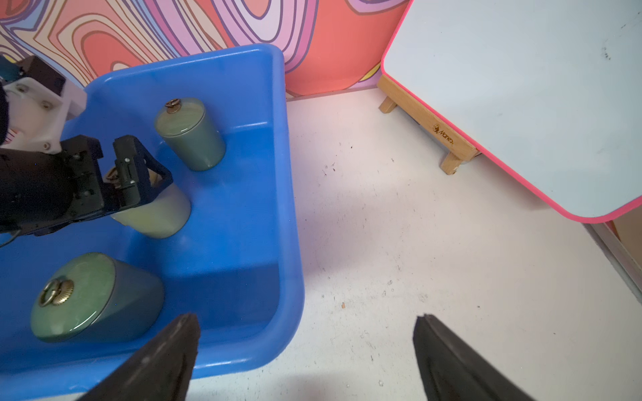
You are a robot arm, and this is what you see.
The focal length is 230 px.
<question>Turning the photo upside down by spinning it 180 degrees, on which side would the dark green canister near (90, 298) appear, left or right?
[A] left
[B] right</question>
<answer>[B] right</answer>
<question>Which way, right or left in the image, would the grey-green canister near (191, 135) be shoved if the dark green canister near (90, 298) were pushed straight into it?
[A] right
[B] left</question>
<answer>[A] right</answer>
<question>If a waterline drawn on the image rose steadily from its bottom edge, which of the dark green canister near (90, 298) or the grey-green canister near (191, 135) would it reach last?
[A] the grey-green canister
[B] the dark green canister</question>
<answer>[A] the grey-green canister</answer>
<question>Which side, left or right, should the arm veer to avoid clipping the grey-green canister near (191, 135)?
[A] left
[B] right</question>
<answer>[B] right</answer>
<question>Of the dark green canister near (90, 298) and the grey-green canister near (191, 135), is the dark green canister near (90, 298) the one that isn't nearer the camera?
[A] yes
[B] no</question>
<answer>[B] no</answer>
